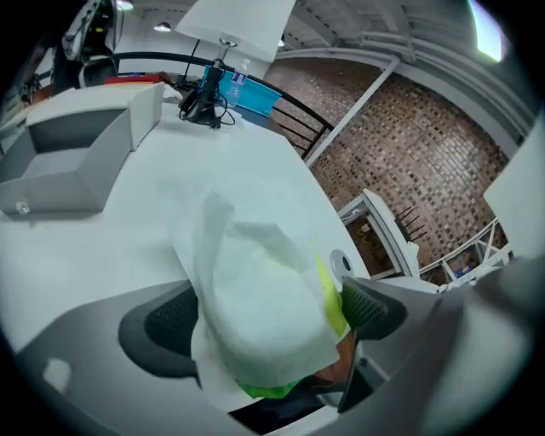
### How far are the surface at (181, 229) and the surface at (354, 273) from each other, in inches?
Best guess: 11.2 inches.

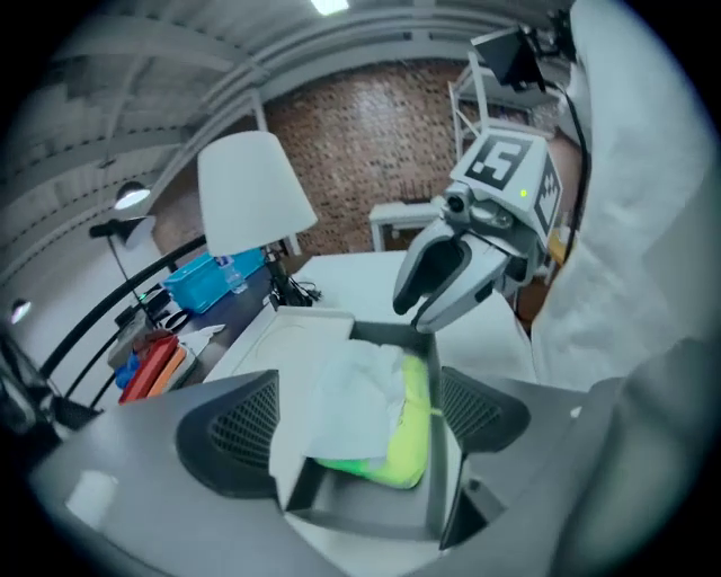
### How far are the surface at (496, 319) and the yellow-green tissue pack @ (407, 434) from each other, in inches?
Best guess: 11.0 inches.

